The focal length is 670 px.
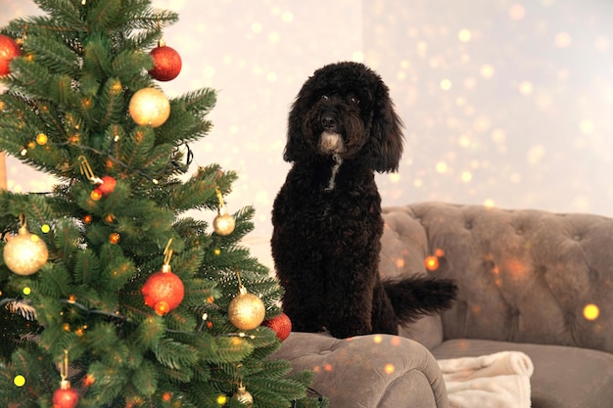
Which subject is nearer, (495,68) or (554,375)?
(554,375)

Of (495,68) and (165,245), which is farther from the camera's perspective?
(495,68)

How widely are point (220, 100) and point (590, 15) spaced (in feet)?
6.99

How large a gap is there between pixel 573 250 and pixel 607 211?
51.3 inches

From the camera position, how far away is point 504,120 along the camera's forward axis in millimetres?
3932

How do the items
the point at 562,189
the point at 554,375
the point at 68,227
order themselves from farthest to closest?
the point at 562,189
the point at 554,375
the point at 68,227

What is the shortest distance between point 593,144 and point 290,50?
1771mm

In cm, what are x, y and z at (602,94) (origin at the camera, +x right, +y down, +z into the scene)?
(165, -61, 371)

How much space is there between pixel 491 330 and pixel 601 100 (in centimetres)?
169

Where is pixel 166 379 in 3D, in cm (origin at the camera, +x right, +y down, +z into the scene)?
(-25, 31, 118)

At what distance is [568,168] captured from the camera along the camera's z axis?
3.79 metres

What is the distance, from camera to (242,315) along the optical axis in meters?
1.23

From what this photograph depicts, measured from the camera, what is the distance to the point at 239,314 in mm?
1236

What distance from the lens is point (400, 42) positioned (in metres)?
4.23

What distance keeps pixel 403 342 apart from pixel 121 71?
0.85 meters

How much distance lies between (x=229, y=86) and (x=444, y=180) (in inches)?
64.7

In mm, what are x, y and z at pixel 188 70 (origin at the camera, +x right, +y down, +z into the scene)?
(-518, -585, 2928)

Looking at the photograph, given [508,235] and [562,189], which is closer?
[508,235]

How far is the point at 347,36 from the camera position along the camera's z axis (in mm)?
4012

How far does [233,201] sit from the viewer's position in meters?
3.14

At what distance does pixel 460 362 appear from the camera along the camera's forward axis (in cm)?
233

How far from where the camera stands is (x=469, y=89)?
13.2 feet

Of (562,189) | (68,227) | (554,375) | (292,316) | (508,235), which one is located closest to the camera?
(68,227)
